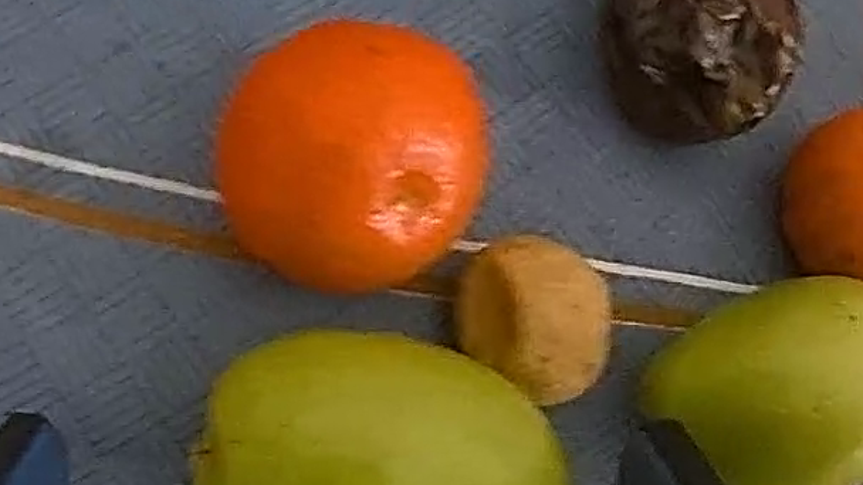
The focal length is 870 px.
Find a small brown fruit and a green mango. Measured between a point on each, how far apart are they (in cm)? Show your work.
Small brown fruit: pixel (530, 301), depth ~ 12.2 cm
Green mango: pixel (805, 383), depth ~ 11.3 cm
Offset across the image ~ 4.4 cm
Depth offset = 12.2 - 11.3 = 0.9 cm
Total distance = sqrt(offset across the image**2 + depth offset**2) = sqrt(4.4**2 + 0.9**2) = 4.5 cm
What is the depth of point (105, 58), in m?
0.14
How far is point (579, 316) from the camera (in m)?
0.12
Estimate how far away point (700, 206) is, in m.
0.15
